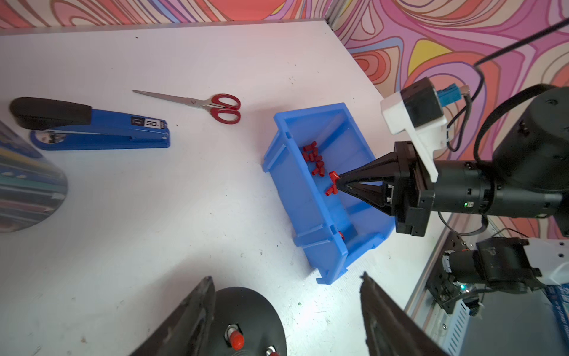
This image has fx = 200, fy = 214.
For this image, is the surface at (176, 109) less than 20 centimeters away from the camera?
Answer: no
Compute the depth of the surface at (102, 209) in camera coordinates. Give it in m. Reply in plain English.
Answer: The surface at (102, 209) has a depth from the camera of 0.26 meters.
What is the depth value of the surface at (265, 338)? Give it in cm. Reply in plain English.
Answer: The surface at (265, 338) is at a depth of 19 centimeters.
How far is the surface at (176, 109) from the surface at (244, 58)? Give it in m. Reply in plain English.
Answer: The estimated distance from the surface at (244, 58) to the surface at (176, 109) is 0.22 meters.
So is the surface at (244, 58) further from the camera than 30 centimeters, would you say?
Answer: yes
